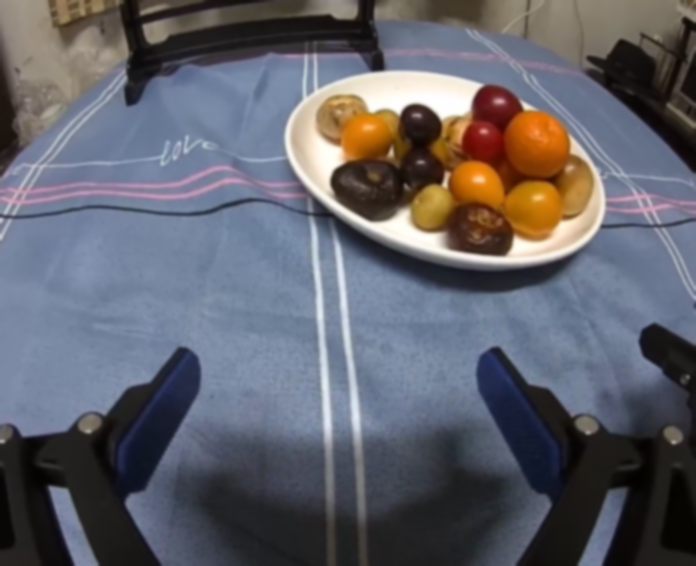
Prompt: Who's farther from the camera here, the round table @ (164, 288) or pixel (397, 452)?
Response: The round table @ (164, 288)

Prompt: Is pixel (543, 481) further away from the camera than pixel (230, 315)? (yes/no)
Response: No

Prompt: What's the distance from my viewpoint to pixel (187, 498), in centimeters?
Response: 12.6 centimetres

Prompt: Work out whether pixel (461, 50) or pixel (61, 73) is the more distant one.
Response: Pixel (61, 73)

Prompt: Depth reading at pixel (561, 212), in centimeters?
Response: 20.5 centimetres

